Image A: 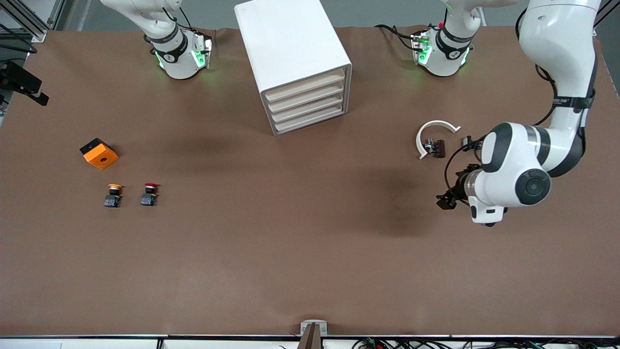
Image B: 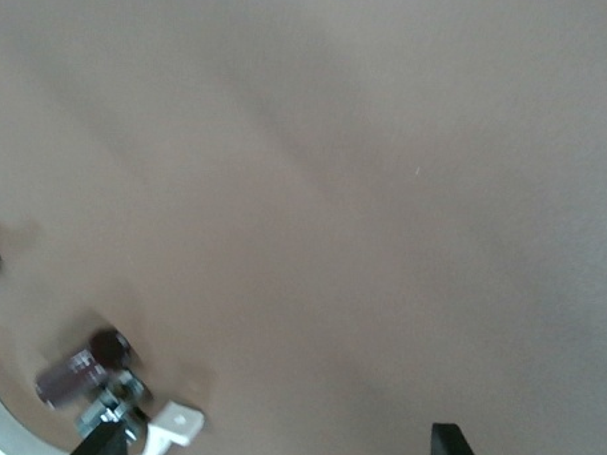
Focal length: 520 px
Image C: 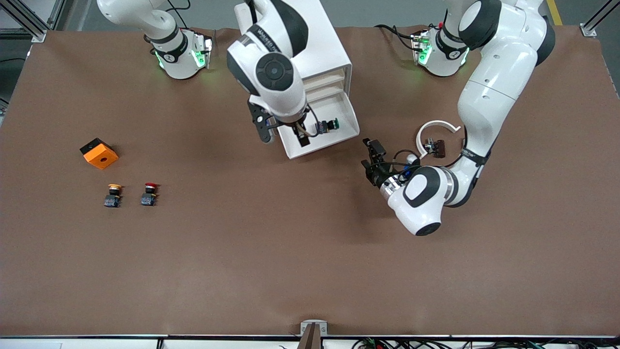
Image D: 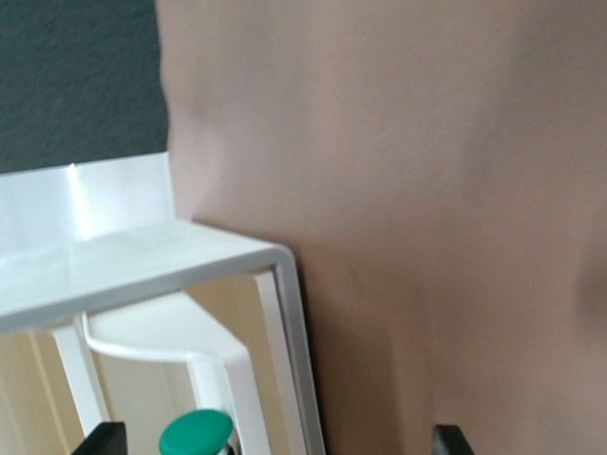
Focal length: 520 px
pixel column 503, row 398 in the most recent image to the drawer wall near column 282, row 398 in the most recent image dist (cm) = 20.9
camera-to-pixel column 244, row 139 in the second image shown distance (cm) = 26.4
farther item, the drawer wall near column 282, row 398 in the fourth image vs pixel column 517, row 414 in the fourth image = drawer wall near column 282, row 398 in the fourth image
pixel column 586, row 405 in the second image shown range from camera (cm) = 26.7
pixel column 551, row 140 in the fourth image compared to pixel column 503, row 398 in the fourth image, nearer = pixel column 551, row 140 in the fourth image
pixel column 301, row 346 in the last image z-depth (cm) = 37.0
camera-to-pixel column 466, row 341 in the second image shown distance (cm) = 27.1
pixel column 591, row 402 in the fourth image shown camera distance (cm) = 16.1
